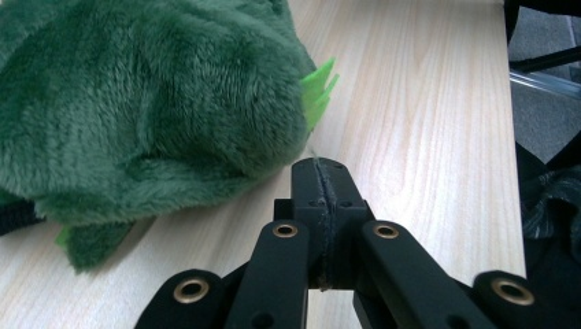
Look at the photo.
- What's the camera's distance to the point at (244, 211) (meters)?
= 0.148
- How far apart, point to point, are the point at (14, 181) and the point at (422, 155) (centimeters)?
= 19.0
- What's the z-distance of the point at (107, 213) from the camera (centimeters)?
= 11.5
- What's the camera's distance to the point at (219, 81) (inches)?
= 4.0
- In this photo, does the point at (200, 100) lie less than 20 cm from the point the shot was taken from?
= yes
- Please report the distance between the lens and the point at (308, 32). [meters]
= 0.216
